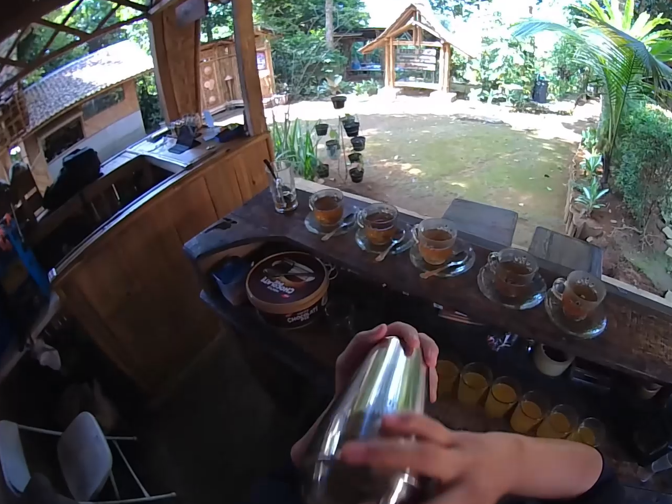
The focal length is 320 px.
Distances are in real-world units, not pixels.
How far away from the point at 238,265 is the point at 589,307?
784 mm

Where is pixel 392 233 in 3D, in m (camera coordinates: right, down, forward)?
(0.126, -0.042, 0.717)

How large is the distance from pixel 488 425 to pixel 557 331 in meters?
0.23

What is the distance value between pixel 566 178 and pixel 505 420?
4.34 metres

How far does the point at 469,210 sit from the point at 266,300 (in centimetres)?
97.5

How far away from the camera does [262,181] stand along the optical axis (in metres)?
1.75

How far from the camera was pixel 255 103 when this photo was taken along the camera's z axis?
150.3 cm

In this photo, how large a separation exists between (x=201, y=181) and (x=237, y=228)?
76.6 cm

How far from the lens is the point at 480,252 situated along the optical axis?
0.64 m

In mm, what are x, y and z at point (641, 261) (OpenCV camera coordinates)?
(2509, 73, 1771)

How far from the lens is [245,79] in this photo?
54.68 inches

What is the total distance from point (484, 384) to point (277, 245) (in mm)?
594

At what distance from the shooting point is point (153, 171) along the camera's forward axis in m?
1.91

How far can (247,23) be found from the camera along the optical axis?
4.095 feet

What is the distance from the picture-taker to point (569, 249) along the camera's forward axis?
3.312ft

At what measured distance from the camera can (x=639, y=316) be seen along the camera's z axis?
1.412ft

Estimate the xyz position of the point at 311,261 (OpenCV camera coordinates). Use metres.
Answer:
(-0.062, 0.023, 0.801)

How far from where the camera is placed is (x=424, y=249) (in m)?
0.64
